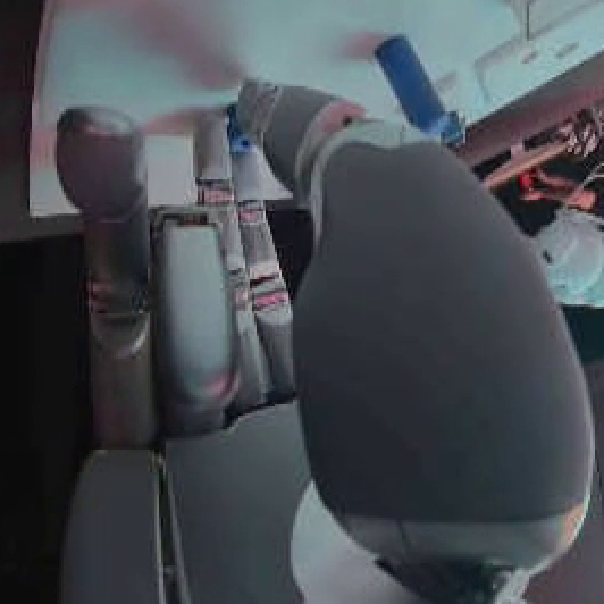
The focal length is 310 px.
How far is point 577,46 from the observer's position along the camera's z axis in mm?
155

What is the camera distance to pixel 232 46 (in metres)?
0.10

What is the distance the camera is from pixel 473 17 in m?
0.12

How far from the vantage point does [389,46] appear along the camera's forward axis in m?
0.10

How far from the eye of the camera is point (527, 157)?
122.9 centimetres

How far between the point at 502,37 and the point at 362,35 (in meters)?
0.11

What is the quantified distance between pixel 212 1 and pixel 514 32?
0.621 feet

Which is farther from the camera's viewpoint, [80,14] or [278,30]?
[278,30]

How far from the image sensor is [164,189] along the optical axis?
191 millimetres

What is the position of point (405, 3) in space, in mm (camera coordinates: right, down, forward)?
(44, -101, 100)

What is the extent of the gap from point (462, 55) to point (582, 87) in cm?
38.0

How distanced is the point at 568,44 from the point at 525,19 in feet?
0.43

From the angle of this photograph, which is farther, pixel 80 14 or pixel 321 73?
pixel 321 73

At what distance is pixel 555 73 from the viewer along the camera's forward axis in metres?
0.21

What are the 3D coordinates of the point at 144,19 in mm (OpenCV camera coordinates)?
(-52, -69, 72)

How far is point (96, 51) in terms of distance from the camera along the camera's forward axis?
0.244 feet
